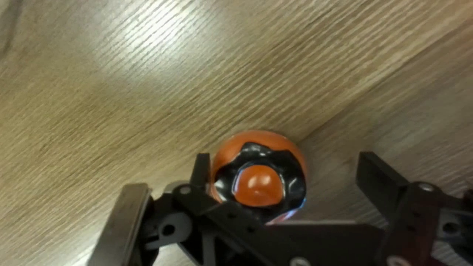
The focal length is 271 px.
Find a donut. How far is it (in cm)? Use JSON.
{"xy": [258, 185], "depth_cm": 14.5}
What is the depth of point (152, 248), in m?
0.11
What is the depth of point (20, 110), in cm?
20.4
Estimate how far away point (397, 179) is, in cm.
12.7
